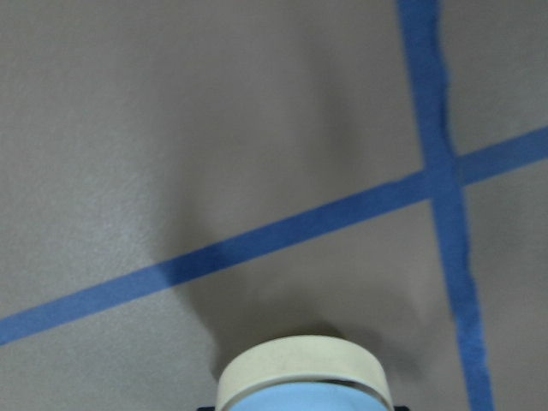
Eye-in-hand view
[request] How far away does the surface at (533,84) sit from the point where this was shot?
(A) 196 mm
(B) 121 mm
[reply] (B) 121 mm
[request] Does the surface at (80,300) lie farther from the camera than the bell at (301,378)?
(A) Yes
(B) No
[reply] (A) Yes
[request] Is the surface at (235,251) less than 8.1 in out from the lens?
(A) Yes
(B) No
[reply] (A) Yes
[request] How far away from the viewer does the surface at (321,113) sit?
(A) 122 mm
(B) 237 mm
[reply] (A) 122 mm
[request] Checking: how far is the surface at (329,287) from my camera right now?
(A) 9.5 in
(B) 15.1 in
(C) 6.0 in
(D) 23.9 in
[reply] (C) 6.0 in
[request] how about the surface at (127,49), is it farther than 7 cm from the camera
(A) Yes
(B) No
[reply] (A) Yes
